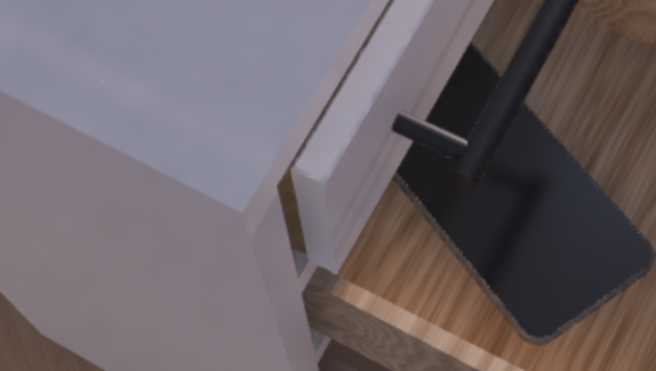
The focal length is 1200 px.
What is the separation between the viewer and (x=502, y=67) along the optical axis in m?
0.59

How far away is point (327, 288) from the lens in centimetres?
48.3

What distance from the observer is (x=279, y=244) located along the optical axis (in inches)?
15.66

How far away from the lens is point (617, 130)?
1.899 feet

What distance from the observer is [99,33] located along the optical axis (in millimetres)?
370

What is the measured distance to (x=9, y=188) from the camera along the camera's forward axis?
0.49 meters

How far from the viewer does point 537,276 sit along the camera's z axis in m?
0.54

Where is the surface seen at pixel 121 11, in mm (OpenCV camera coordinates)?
(-64, -54, 373)

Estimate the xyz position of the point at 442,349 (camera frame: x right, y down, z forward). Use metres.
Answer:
(0.045, 0.064, 0.471)

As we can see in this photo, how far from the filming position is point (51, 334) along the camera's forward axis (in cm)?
87.4

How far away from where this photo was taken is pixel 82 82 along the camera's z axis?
1.190 feet
